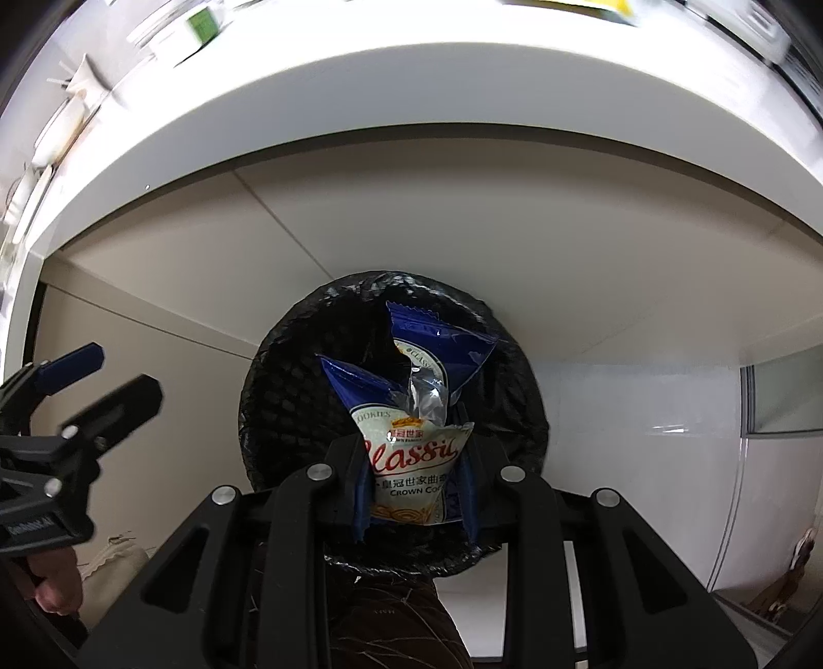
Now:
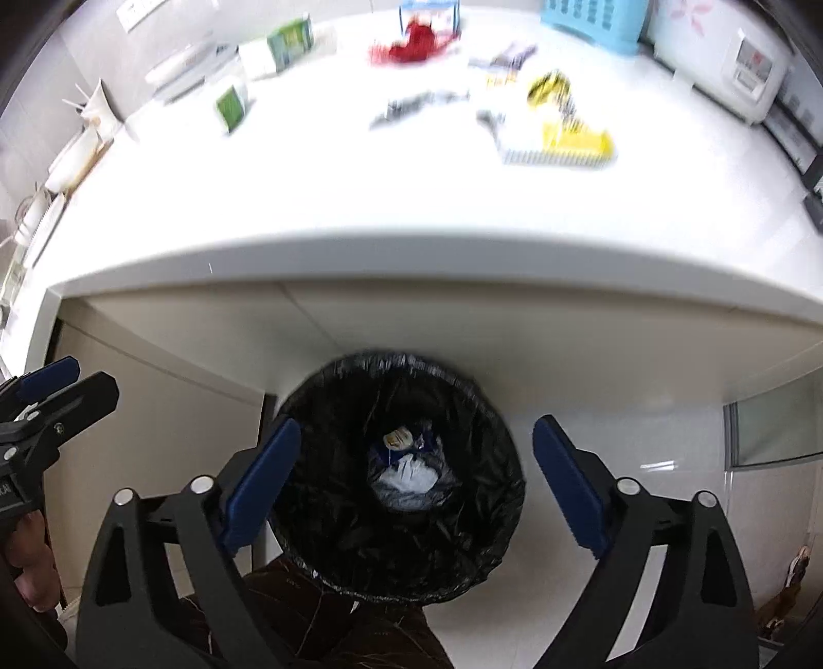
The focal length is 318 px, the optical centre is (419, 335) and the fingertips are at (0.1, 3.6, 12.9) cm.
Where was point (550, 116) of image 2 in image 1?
out of view
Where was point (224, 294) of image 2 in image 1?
[195, 214]
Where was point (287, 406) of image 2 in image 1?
[268, 343]
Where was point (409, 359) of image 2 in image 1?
[406, 278]
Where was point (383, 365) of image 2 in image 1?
[377, 285]
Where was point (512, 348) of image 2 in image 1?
[513, 264]
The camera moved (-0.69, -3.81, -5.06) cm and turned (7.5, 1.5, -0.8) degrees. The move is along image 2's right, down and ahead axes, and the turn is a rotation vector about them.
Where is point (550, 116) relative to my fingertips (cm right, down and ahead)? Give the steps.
Same point in image 1: out of view, so can't triangulate
Estimated depth ≈ 13.8 cm
Right of the camera ≈ 7.5 cm
Down from the camera ≈ -12.5 cm
Offset = (right, down, depth) - fingertips = (7.5, -12.5, 13.8) - (0.1, 3.6, 12.9) = (7.4, -16.1, 0.9) cm
If I closed now, would that point be between the fingertips? no
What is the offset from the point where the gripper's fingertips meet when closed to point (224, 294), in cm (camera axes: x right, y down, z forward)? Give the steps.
Same point in image 1: (195, 214)
Lens distortion: too large to triangulate
Estimated depth ≈ 24.8 cm
Right of the camera ≈ -17.8 cm
Down from the camera ≈ -3.7 cm
Offset = (right, down, depth) - fingertips = (-17.8, -3.7, 24.8) - (0.1, 3.6, 12.9) = (-17.9, -7.3, 11.9) cm
If I closed now, would that point be between the fingertips? no
